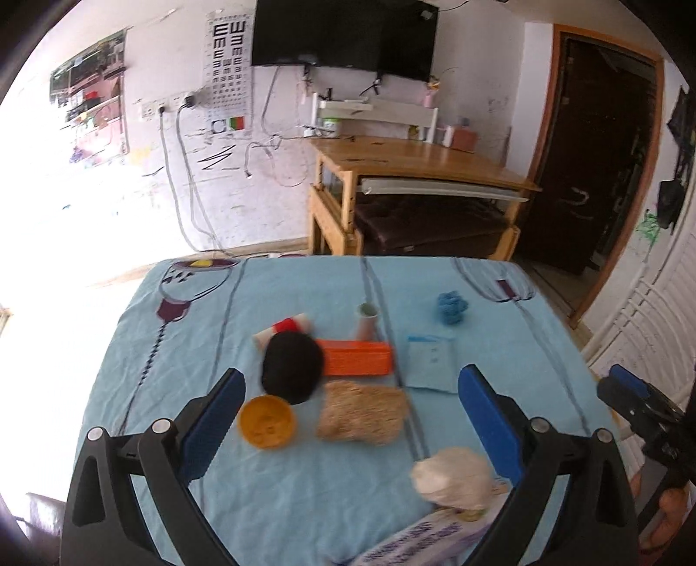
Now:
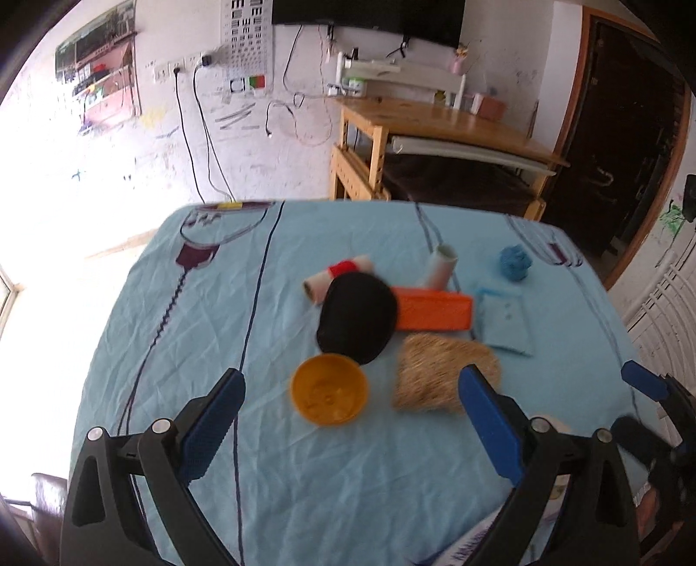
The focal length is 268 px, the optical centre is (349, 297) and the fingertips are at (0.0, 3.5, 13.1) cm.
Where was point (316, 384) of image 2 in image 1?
[261, 418]
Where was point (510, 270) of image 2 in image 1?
[444, 315]
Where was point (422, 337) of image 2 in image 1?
[338, 383]
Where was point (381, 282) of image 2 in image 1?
[309, 338]
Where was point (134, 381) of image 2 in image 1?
[126, 411]
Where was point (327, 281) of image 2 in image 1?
[270, 337]
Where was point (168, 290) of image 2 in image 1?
[150, 339]
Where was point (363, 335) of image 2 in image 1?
[292, 382]
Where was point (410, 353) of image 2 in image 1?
[328, 396]
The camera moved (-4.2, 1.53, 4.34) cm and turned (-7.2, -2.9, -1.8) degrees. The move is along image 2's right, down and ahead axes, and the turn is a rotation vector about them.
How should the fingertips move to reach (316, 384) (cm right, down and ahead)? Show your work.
Same point in image 1: (261, 418)
Lens distortion: too large to triangulate
Depth ≈ 14.8 cm
Right of the camera ≈ -1.9 cm
Down from the camera ≈ 5.0 cm
Offset = (right, down, depth) − fingertips = (-1.9, 5.0, 14.8) − (0.0, 3.5, 13.1) = (-1.9, 1.5, 1.7) cm
Would closing now pinch that exact spot? no
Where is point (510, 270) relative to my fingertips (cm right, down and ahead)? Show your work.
Same point in image 1: (444, 315)
Lens distortion: too large to triangulate
Depth ≈ 22.9 cm
Right of the camera ≈ 15.9 cm
Down from the camera ≈ -2.6 cm
Offset = (right, down, depth) − fingertips = (15.9, -2.6, 22.9) − (0.0, 3.5, 13.1) = (15.9, -6.1, 9.8) cm
Would closing now pinch that exact spot? no
